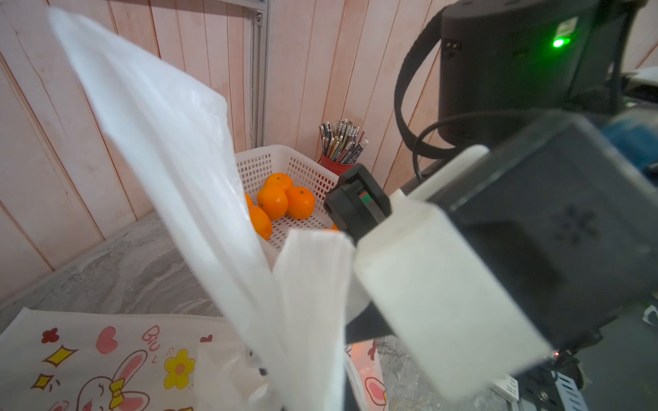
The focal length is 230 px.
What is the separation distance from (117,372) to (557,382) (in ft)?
2.169

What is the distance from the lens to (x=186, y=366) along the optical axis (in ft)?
0.982

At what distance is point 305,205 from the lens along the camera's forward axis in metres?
0.514

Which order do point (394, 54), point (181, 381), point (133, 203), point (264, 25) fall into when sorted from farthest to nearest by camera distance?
1. point (264, 25)
2. point (394, 54)
3. point (133, 203)
4. point (181, 381)

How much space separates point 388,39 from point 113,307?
709mm

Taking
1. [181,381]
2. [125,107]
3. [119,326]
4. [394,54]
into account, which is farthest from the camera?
[394,54]

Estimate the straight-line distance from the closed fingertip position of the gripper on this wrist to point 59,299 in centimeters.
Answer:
45.2

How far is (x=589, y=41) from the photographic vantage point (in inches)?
3.24

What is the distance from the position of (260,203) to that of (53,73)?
0.331 m

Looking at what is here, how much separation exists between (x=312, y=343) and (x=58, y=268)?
1.708ft

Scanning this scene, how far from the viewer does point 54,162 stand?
0.334m

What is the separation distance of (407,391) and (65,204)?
1.921ft

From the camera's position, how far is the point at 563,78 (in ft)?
0.288

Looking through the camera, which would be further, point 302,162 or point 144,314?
point 302,162

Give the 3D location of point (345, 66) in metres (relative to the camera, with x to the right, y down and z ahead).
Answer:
(0.057, -0.343, 0.587)

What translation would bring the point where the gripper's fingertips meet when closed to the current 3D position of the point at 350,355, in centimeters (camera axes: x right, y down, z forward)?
(3.9, 14.5, 23.5)

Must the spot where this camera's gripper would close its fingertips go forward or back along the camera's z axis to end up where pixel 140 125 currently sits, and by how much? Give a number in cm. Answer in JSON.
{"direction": "back", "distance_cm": 3.7}

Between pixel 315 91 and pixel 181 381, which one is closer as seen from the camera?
pixel 181 381

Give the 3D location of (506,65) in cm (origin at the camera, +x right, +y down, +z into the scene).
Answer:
(7.5, -5.5, 9.4)

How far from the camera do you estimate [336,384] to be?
0.065 metres

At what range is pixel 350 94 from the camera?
2.018 feet

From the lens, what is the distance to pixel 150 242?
1.404 ft

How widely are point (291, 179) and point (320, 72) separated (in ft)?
0.938

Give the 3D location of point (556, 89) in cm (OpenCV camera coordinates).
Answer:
(9.1, -4.4, 9.0)

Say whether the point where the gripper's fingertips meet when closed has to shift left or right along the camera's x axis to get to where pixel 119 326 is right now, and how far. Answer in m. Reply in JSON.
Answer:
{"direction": "left", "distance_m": 0.282}

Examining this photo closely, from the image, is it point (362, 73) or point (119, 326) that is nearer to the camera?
point (119, 326)

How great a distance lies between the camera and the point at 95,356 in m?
0.290
